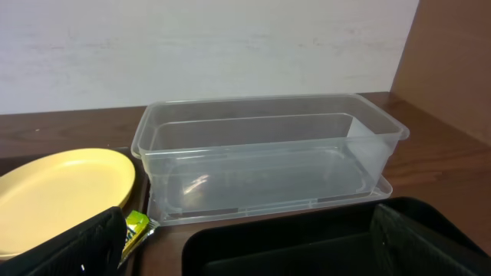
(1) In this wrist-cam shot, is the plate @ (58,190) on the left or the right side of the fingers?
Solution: left
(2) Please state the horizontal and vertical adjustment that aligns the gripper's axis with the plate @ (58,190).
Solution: left: 0.25 meters and down: 0.13 meters
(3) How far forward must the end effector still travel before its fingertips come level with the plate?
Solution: about 0.20 meters
